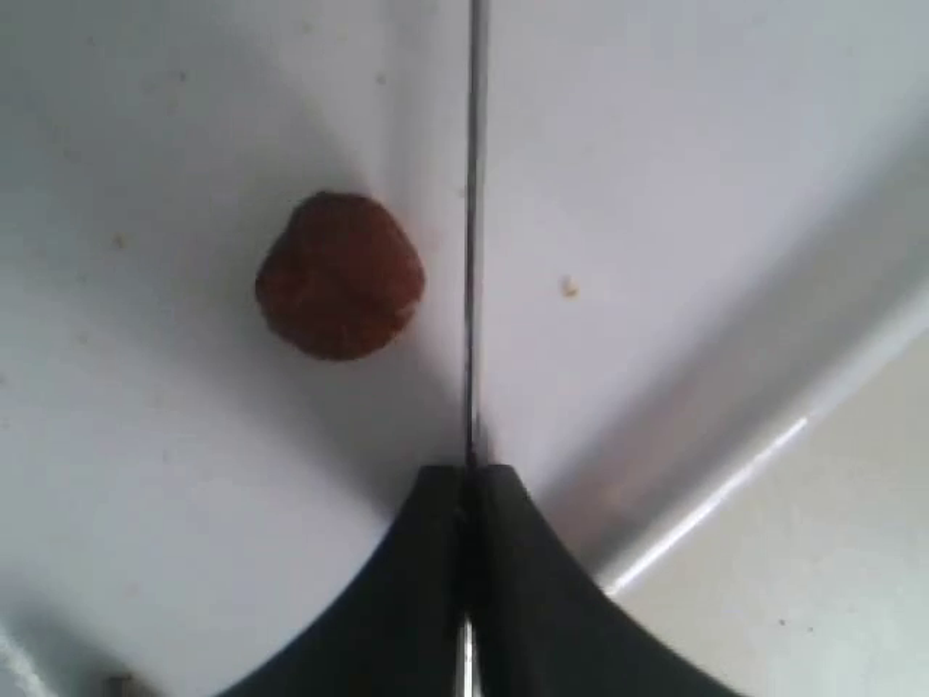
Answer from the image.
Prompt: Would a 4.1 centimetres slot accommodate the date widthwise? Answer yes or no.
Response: yes

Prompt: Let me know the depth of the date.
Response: 10.2 centimetres

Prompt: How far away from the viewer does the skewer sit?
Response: 11.2 centimetres

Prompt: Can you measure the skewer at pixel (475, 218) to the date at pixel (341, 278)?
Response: 2.4 centimetres

